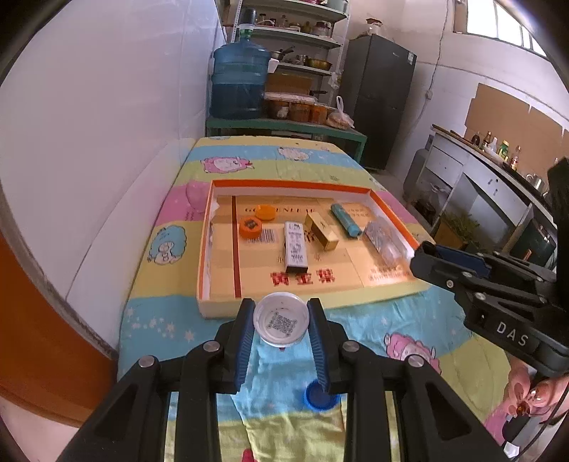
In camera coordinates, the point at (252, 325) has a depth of 10 cm.
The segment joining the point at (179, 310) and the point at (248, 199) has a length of 22 cm.
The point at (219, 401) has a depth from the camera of 14 cm.
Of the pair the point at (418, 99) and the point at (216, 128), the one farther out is the point at (418, 99).
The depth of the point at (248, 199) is 36 cm.
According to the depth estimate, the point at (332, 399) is 15 cm from the camera.
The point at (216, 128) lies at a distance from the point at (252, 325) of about 100 cm.
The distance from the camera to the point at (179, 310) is 19 cm.
